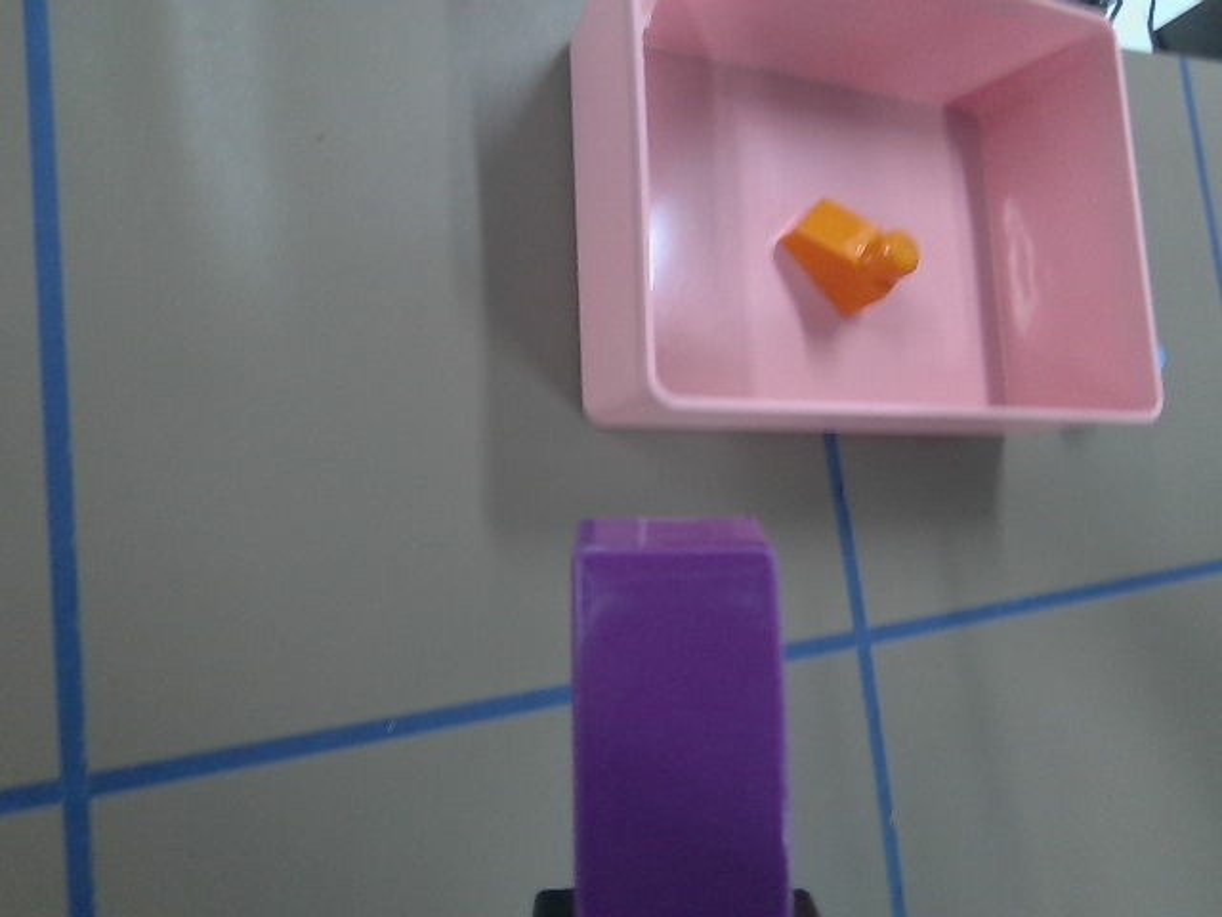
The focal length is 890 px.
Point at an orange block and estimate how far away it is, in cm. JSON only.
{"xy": [854, 258], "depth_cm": 50.3}
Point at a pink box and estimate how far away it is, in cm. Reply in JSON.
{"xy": [965, 123], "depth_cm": 60.6}
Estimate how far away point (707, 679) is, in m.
0.125
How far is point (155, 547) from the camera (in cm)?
38.7
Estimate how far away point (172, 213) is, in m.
0.410
